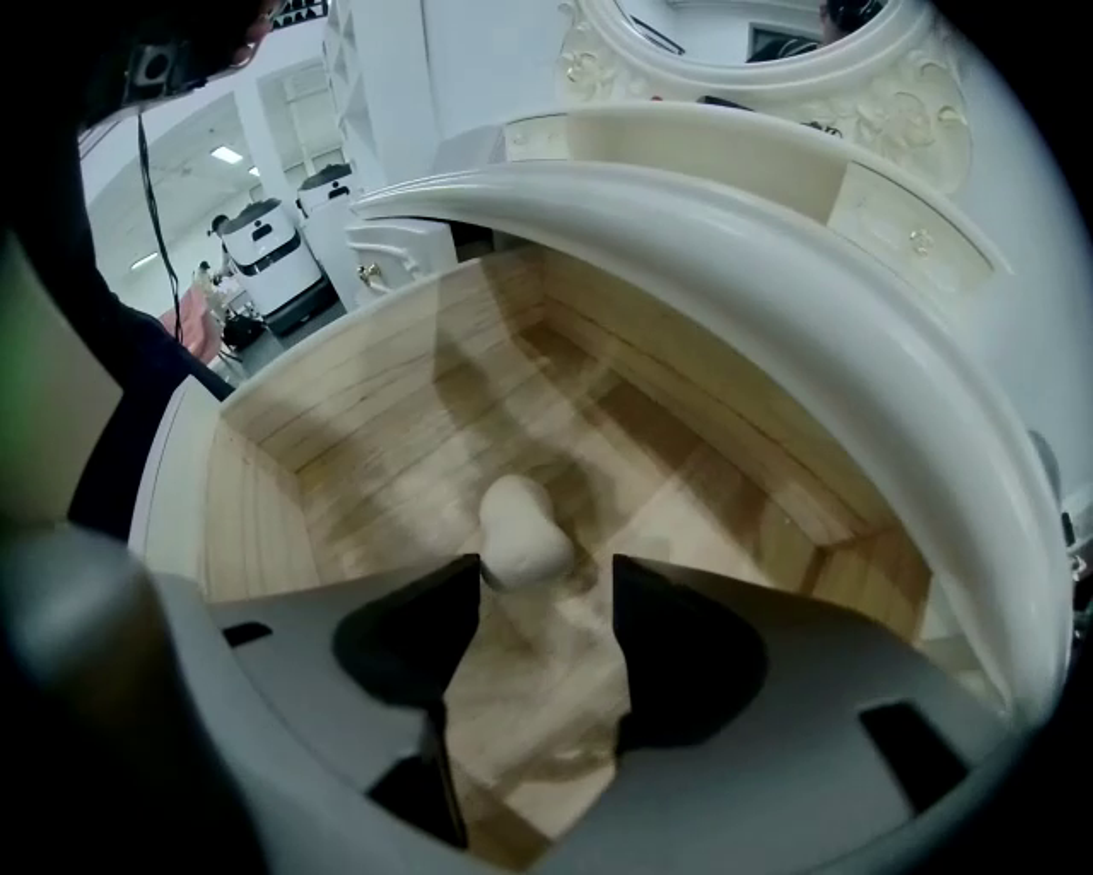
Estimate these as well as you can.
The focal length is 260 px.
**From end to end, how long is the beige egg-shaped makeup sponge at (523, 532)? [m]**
Judging from the image, the beige egg-shaped makeup sponge at (523, 532) is about 0.048 m long.

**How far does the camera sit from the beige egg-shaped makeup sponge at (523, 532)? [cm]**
The beige egg-shaped makeup sponge at (523, 532) lies at roughly 10.3 cm from the camera.

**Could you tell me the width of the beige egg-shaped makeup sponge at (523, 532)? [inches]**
A grasp on the beige egg-shaped makeup sponge at (523, 532) requires a jaw opening of about 1.2 in.

